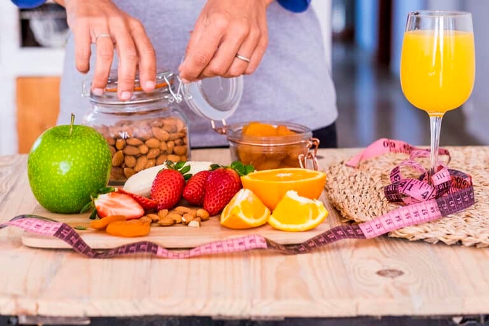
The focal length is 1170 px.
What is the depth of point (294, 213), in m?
1.08
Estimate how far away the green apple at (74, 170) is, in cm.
112.9
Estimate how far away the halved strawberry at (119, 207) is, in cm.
110.3
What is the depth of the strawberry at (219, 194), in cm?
111.8
